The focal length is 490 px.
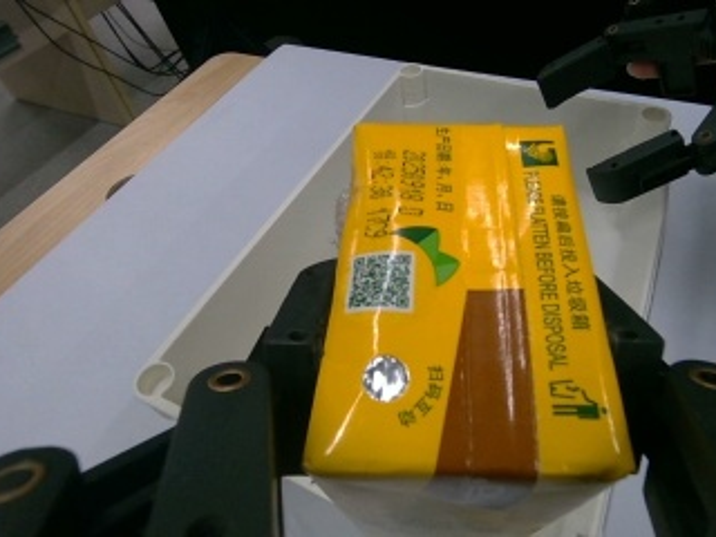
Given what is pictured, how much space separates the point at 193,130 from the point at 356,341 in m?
0.462

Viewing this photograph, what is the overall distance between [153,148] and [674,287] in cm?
47.1

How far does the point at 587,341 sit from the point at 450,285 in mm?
22

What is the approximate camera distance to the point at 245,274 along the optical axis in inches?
10.34

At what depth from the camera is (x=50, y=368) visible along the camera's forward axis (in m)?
0.329

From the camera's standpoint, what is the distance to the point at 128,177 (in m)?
0.471

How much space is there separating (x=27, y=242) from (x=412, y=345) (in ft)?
1.520

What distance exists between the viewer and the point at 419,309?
0.240 ft

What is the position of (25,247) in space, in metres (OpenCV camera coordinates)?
(-0.280, -0.018, 0.427)

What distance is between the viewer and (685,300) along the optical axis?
0.294 metres

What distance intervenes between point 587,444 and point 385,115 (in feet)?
1.048

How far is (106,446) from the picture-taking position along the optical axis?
0.290 meters

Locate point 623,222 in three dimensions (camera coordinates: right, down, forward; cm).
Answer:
(18.9, -3.3, 33.2)

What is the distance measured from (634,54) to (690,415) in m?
0.259

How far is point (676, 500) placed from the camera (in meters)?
0.061

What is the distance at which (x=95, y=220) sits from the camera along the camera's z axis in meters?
0.413

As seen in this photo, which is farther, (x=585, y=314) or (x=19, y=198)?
(x=19, y=198)

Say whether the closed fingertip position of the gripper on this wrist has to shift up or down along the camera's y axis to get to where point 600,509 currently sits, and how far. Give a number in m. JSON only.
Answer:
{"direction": "down", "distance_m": 0.097}

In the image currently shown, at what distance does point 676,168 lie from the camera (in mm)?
208

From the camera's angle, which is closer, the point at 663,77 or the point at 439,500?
the point at 439,500

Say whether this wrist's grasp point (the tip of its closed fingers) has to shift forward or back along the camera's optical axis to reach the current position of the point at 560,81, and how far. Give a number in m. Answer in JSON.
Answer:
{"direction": "forward", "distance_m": 0.157}

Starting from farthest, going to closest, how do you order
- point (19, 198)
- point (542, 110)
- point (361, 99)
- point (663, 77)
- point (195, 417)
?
1. point (19, 198)
2. point (361, 99)
3. point (542, 110)
4. point (663, 77)
5. point (195, 417)

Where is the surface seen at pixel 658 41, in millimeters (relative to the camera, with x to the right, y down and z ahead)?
(156, -118, 239)

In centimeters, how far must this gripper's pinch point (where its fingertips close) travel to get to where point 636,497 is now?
20.0

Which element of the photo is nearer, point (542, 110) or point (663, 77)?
point (663, 77)

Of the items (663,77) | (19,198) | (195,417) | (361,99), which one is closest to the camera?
(195,417)

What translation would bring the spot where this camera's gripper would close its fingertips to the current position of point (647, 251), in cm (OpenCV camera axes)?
(16.5, -1.7, 18.1)
